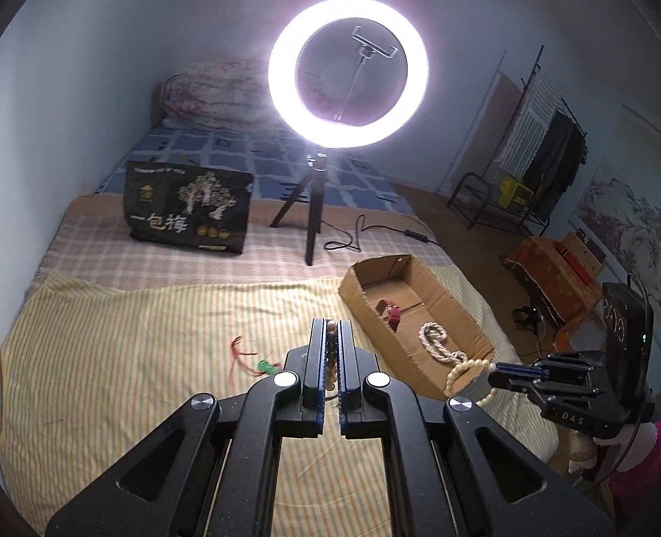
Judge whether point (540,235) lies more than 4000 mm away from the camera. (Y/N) N
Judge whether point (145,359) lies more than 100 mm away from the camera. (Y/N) Y
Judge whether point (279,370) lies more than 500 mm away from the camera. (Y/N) N
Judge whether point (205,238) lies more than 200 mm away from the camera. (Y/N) Y
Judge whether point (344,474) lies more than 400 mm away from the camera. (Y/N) N
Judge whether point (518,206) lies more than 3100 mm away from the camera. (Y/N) N
